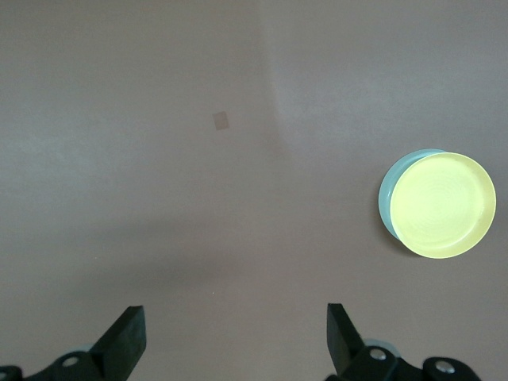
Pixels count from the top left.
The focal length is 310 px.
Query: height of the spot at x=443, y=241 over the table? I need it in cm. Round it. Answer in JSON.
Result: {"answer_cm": 3}
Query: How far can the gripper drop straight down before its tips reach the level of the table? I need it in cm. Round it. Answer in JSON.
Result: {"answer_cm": 40}
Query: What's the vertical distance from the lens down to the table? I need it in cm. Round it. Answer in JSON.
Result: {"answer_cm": 56}
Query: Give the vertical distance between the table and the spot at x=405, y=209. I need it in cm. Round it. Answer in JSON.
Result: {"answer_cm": 3}
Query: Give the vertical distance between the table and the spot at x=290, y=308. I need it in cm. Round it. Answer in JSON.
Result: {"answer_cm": 0}
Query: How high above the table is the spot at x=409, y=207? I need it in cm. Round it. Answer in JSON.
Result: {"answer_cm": 3}
